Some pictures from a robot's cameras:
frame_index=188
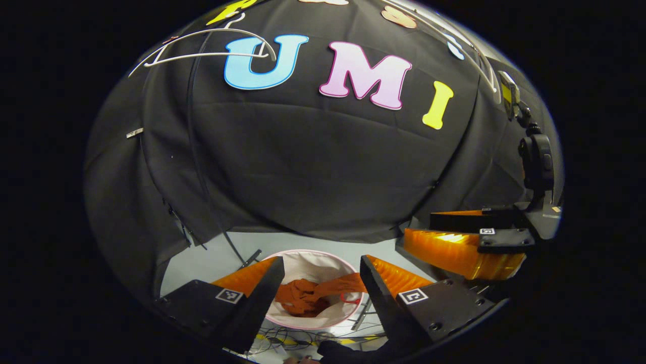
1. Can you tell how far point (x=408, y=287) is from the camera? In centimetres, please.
7.7cm
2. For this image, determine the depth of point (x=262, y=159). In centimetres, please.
59.5cm
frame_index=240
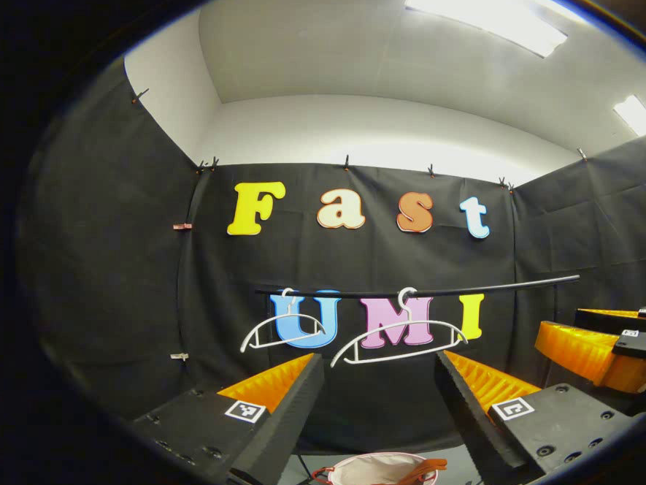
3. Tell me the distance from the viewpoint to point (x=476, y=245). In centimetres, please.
98.6cm
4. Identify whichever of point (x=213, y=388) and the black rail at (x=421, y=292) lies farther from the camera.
point (x=213, y=388)
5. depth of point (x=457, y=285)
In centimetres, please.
94.4cm
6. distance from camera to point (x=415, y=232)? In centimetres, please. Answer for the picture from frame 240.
104.7cm
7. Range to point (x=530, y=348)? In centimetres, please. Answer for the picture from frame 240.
70.7cm
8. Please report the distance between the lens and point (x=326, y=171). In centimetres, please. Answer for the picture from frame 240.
119.4cm
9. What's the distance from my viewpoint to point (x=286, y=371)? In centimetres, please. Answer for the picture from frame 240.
12.3cm
